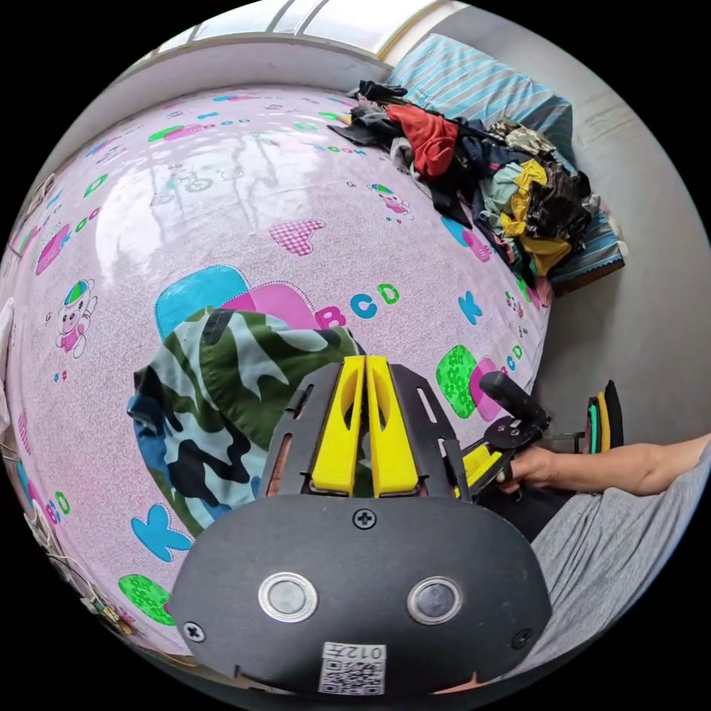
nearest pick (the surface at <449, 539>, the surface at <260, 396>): surface at <449, 539>
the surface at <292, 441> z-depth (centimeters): 7.4
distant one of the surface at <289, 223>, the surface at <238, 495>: surface at <289, 223>
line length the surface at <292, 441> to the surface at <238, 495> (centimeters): 19.4
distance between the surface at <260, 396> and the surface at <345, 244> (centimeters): 32.2
